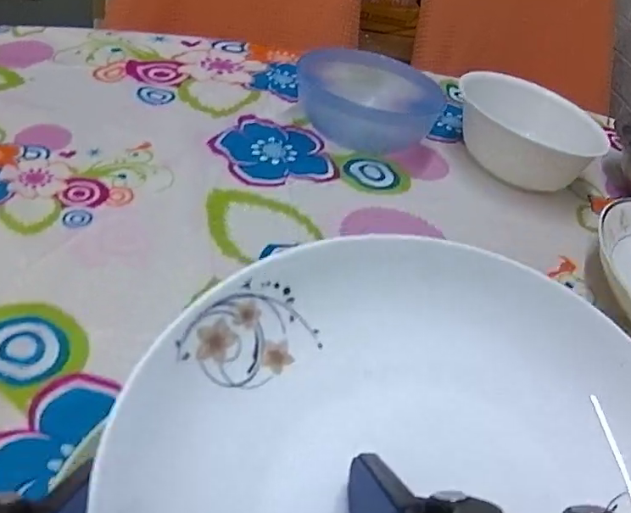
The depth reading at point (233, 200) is 33.3cm.
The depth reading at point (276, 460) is 15.0cm.
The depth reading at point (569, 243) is 37.7cm.
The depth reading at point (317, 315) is 17.0cm.
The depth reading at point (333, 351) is 17.0cm.
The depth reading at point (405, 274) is 17.9cm.
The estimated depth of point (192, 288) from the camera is 27.5cm.
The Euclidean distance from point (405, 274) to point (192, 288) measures 12.5cm.
